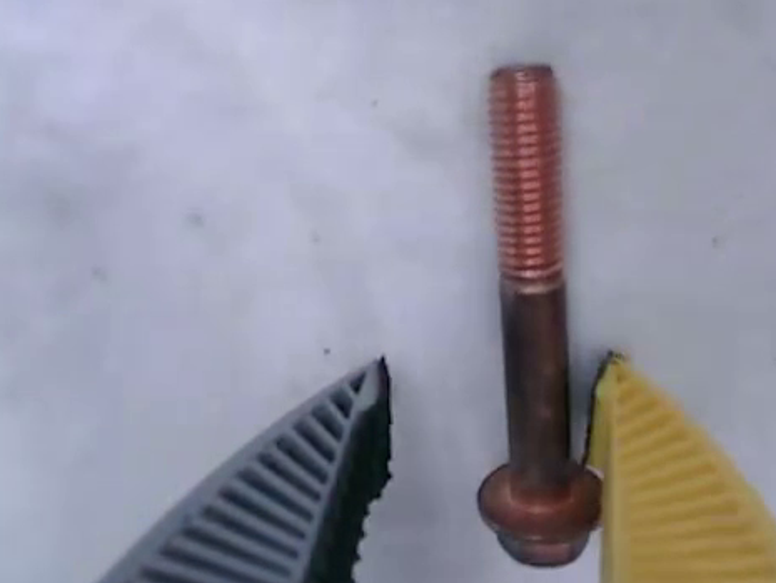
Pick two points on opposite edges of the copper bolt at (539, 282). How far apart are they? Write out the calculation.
Physical size ≈ 7.2 cm
Endpoints: (539, 65), (539, 565)
Apparent size = 565 - 65 = 500 px
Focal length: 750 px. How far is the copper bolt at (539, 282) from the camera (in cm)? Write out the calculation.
Depth = focal length · physical size / apparent size = 750 · 7.2 / 500 = 10.8 cm
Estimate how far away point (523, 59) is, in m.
0.101
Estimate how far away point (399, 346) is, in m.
0.117
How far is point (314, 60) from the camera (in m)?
0.102
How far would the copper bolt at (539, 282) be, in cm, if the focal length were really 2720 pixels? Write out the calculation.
Depth = focal length · physical size / apparent size = 2720 · 7.2 / 500 = 39.2 cm
